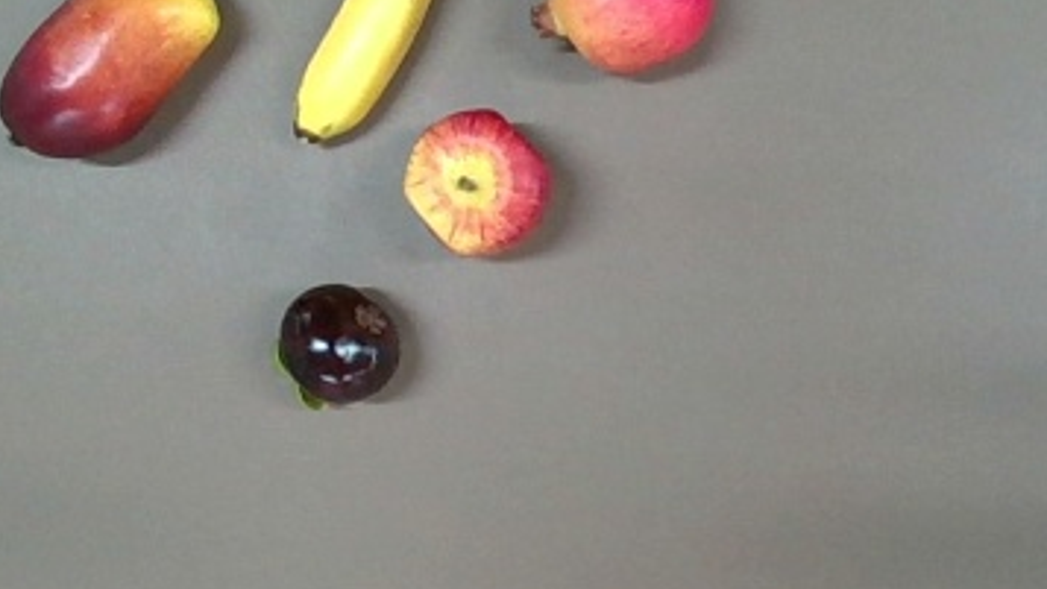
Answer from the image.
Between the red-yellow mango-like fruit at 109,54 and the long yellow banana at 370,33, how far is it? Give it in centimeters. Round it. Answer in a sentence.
It comes to 13cm.

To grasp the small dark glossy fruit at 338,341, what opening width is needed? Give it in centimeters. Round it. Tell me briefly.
Around 6cm across.

